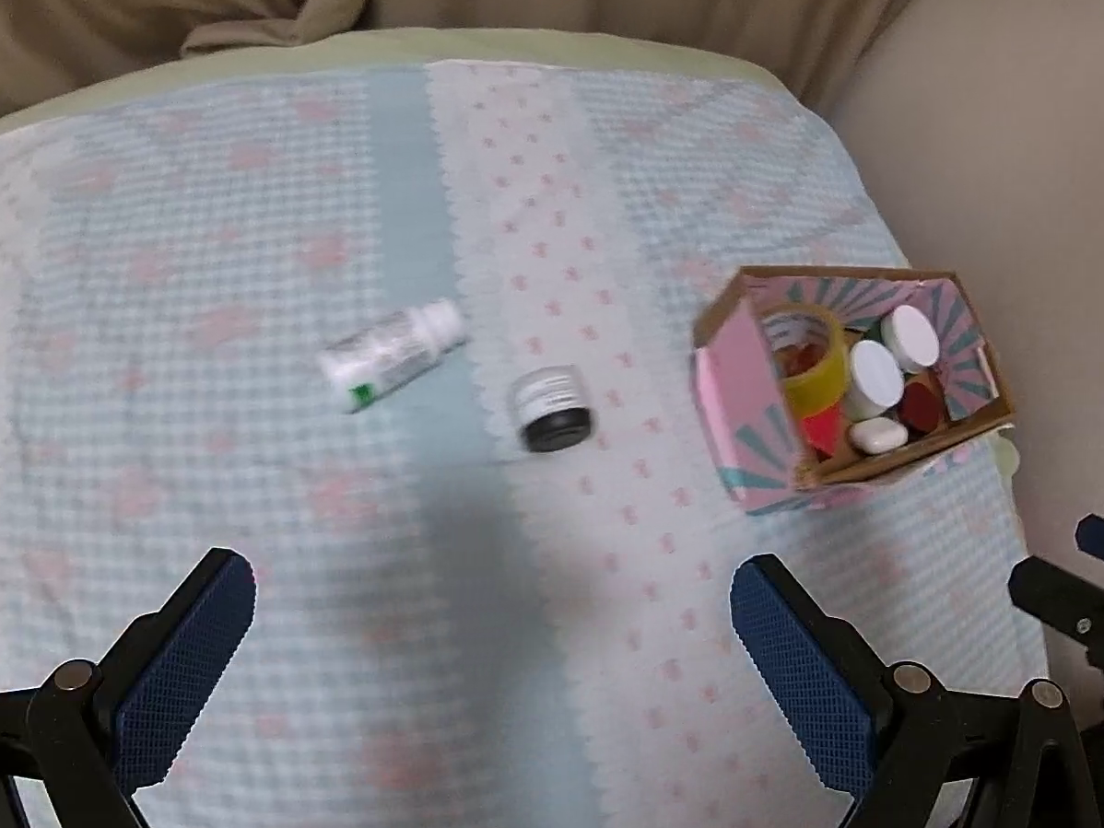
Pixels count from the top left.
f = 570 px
To place the small dark jar seen at <552, 411> at the checked blue-and-pink cloth seen at <273, 275>, would a person move it down or up in the picture?

Up

Getting the checked blue-and-pink cloth seen at <273, 275> to the small dark jar seen at <552, 411> means moving it which way on screen, right or left?

Right

Based on the image, is the white bottle seen at <393, 367> less than 4 cm across? Write 1 for yes and 0 for no.

0

